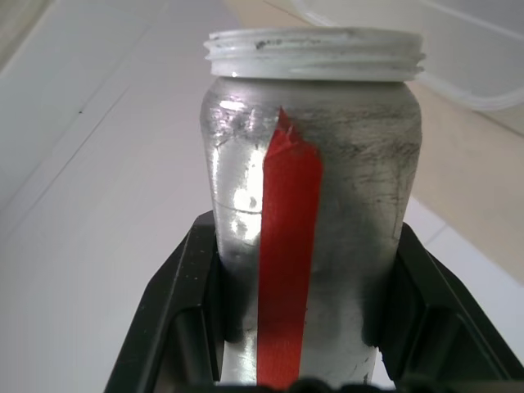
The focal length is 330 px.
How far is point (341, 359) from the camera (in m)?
0.07
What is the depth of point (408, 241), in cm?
7.5
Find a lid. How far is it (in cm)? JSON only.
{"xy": [313, 53], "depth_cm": 5.4}
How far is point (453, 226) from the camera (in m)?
0.47
